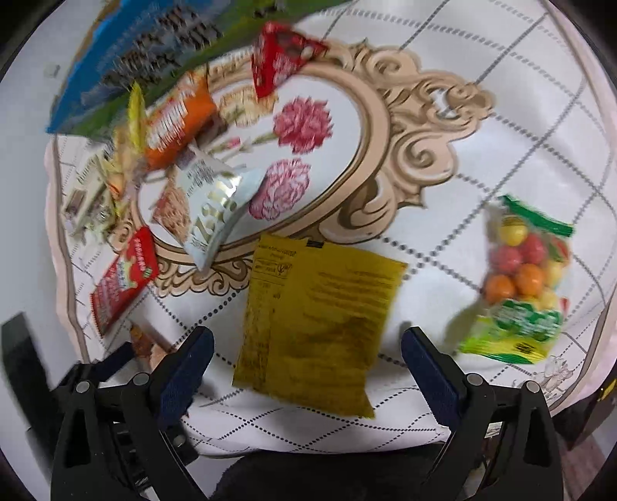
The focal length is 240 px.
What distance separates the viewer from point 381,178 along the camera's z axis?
0.456 ft

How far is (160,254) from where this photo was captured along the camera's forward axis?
0.621 feet

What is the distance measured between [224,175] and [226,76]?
0.115m

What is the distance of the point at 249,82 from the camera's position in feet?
0.539

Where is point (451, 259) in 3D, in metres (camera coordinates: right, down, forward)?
(0.084, -0.001, 0.123)

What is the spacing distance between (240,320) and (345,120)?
15.8cm

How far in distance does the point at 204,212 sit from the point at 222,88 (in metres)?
0.128

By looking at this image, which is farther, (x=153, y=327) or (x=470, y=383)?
(x=153, y=327)

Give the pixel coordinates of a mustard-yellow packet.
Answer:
(316, 308)

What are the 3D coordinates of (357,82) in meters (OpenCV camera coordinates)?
(0.036, -0.132, 0.138)

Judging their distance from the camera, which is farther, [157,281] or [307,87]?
[157,281]

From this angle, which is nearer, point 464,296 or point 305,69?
point 464,296

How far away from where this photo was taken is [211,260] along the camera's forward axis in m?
0.170

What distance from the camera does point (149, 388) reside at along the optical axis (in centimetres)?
5.9

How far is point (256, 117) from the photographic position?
16.5 centimetres

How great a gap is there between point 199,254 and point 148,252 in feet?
0.256

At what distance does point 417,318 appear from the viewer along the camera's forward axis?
125mm

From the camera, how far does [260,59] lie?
130mm
